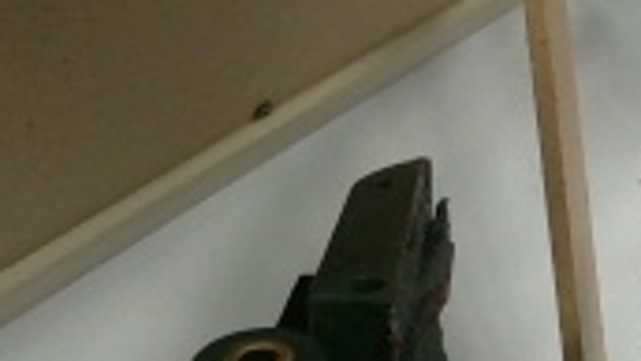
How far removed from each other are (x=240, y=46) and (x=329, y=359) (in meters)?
0.102

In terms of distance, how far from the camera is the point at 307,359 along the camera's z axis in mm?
73

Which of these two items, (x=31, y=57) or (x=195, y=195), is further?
(x=195, y=195)

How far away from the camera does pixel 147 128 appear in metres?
0.175

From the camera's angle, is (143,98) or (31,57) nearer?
(31,57)

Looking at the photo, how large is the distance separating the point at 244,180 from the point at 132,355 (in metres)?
0.054

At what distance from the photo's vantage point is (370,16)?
199 mm

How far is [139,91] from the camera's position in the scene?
161 mm

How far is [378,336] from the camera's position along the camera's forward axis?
0.251 ft

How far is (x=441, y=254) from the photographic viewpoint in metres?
0.098

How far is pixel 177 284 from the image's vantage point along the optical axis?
20.9cm

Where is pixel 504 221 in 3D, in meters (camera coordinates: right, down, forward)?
(0.049, 0.011, 0.210)

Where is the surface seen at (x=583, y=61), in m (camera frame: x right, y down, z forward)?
(0.081, -0.037, 0.240)

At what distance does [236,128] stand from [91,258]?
4.7 cm

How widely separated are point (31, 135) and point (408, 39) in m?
0.109

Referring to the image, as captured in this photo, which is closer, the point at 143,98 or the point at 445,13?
the point at 143,98

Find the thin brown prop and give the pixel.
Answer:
[572,221]

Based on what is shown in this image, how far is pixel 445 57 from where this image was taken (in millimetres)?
246
